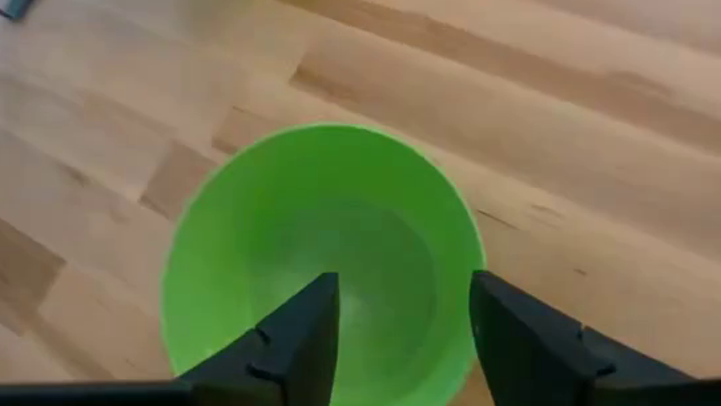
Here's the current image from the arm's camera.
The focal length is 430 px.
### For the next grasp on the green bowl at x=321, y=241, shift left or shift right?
left

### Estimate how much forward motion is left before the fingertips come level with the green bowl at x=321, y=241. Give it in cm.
9.1 centimetres

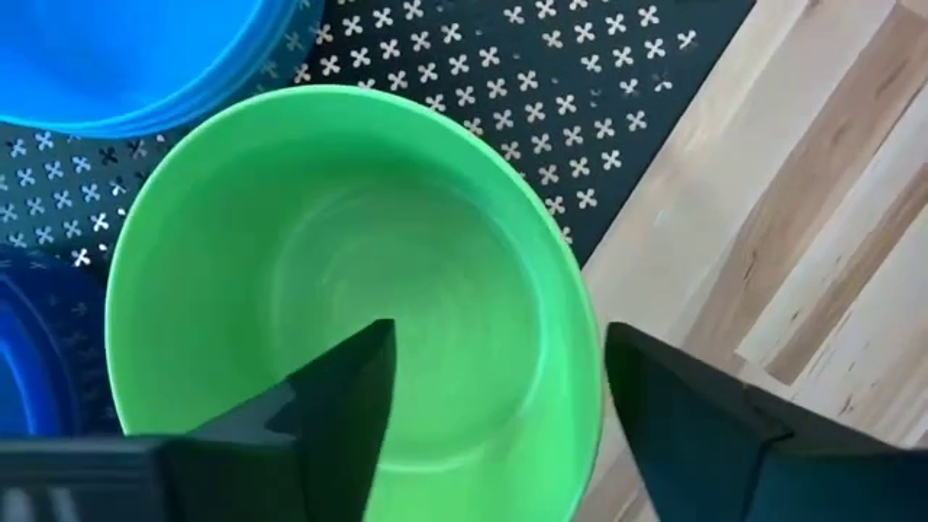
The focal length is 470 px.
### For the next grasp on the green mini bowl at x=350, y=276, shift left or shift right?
left

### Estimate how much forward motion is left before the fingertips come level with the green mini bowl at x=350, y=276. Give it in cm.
5.7 centimetres

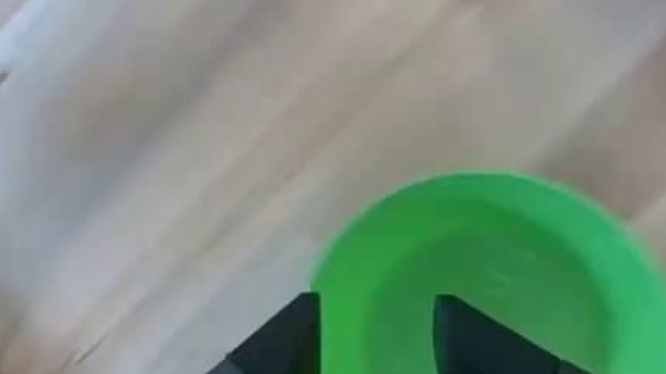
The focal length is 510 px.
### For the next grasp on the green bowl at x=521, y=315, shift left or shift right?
right

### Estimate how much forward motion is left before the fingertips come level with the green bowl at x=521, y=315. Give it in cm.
9.6 centimetres

